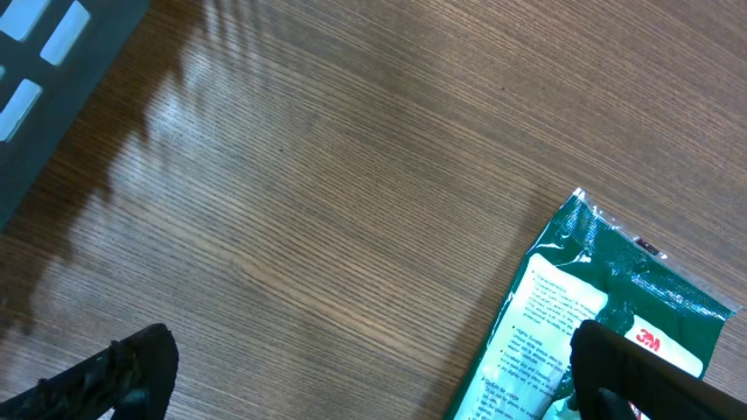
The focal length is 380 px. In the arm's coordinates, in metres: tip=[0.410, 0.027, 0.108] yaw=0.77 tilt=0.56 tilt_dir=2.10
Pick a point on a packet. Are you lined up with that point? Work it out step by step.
Packet: at (595, 274)
Where the gripper would land: (341, 288)
Gap right in the image ≈ 0.150 m
Gap up in the image ≈ 0.008 m
Image right, in the arm's axes = (cos(yaw), sin(yaw)) = (cos(0.77), sin(0.77)) = (0.718, 0.696)
Image up, in the arm's axes = (-sin(yaw), cos(yaw)) = (-0.696, 0.718)
Move = gap right × image right + gap up × image up = 0.150 × (0.718, 0.696) + 0.008 × (-0.696, 0.718) = (0.102, 0.110) m
Target = tip + move = (0.410, 0.027) + (0.102, 0.110) = (0.512, 0.137) m
Length of the move = √(0.102² + 0.110²) = 0.150 m
Lined up (within 0.02 m)? 0.150 ≥ 0.02, so no
